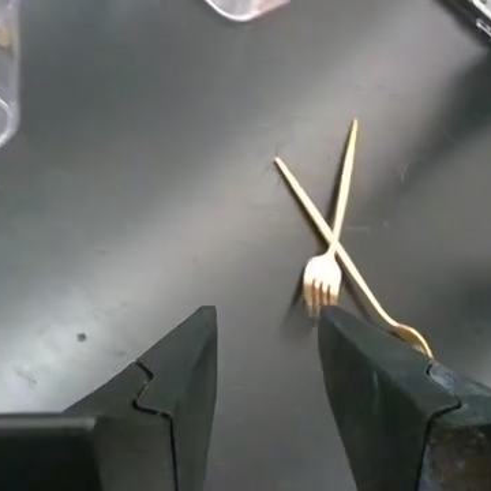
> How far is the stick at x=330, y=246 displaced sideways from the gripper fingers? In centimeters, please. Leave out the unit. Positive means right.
+6.5
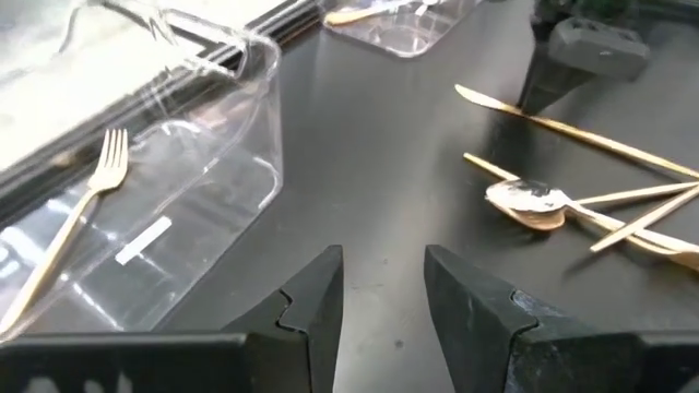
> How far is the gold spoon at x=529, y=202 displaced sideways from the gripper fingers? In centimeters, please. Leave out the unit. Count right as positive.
+11.9
